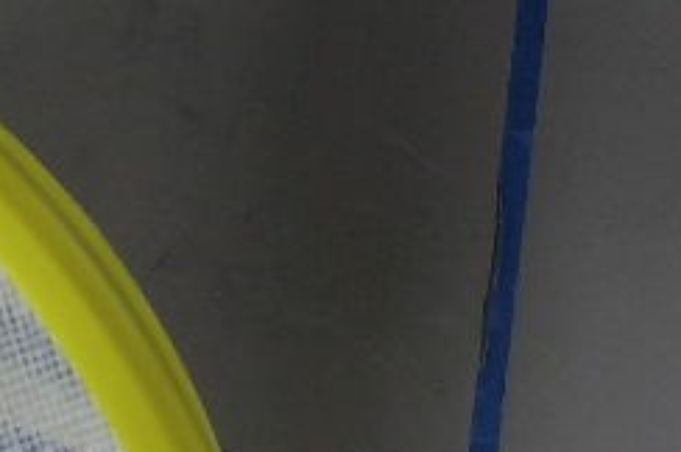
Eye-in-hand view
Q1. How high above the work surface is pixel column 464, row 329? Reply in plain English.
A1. Measured up from the work surface, pixel column 464, row 329 is at 0 mm.

